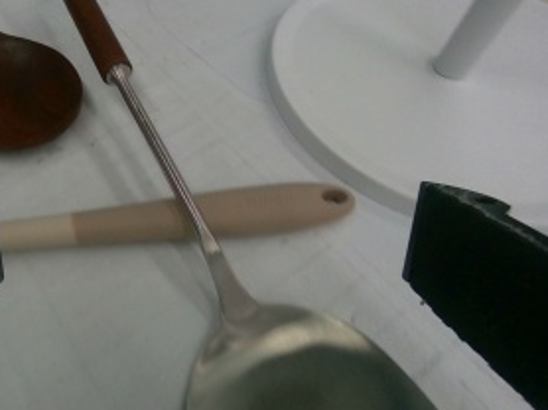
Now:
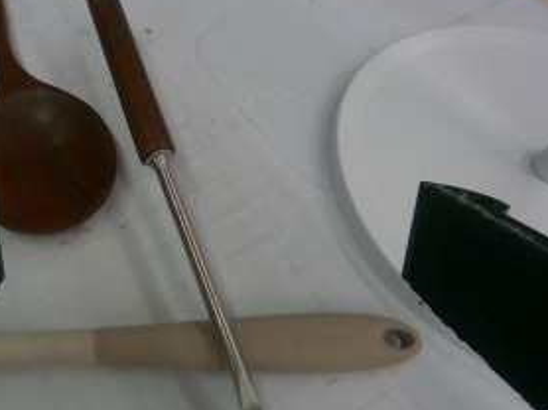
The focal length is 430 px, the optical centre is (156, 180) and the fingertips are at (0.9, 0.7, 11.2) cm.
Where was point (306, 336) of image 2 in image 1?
[257, 199]
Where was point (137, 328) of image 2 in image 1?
[111, 209]
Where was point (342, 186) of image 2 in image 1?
[280, 96]
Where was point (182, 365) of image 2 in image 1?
[153, 233]
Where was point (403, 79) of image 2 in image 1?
[324, 14]
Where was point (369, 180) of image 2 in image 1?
[303, 88]
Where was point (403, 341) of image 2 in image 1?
[339, 201]
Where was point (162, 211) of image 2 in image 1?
[125, 129]
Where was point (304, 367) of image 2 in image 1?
[258, 224]
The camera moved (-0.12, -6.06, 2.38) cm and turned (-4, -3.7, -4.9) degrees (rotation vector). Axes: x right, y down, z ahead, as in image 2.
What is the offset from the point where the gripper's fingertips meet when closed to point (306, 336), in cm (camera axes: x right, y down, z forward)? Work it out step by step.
Match in image 1: (257, 199)
Lens distortion: small
Without the rotation = (257, 199) rotated by (4, 3.7, 4.9) degrees = (286, 179)
Disparity in y = 179 − 336 = -157 px
Pixels from centre = 179 − 180 = -1 px
Depth = (focal length × move down − pixels from centre × move ahead) / disparity = (430 × (-6.06) − (-1) × 2.38) / (-157) = (-2605.8 − (-2.38)) / (-157) = -2603.42 / (-157) = 16.6 cm
Right of the camera = (x − centre x) × depth / focal length = (306 − 156) × 16.6 / 430 = 5.8 cm
Down from the camera = (y − centre y) × depth / focal length = (336 − 180) × 16.6 / 430 = 6.0 cm
From the fingertips = (right, down, depth) − fingertips = (5.8, 6.0, 16.6) − (0.9, 0.7, 11.2) = (4.9, 5.3, 5.4) cm
Between the fingers? no
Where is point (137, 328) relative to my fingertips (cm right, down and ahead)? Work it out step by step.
Match in image 1: (111, 209)
Lens distortion: small
Without the rotation = (111, 209) rotated by (4, 3.7, 4.9) degrees = (138, 176)
Disparity in y = 176 − 328 = -152 px
Pixels from centre = 176 − 180 = -4 px
Depth = (focal length × move down − pixels from centre × move ahead) / disparity = (430 × (-6.06) − (-4) × 2.38) / (-152) = (-2605.8 − (-9.52)) / (-152) = -2596.28 / (-152) = 17.1 cm
Right of the camera = (x − centre x) × depth / focal length = (137 − 156) × 17.1 / 430 = -0.8 cm
Down from the camera = (y − centre y) × depth / focal length = (328 − 180) × 17.1 / 430 = 5.9 cm
From the fingertips = (right, down, depth) − fingertips = (-0.8, 5.9, 17.1) − (0.9, 0.7, 11.2) = (-1.7, 5.2, 5.9) cm
Between the fingers? no
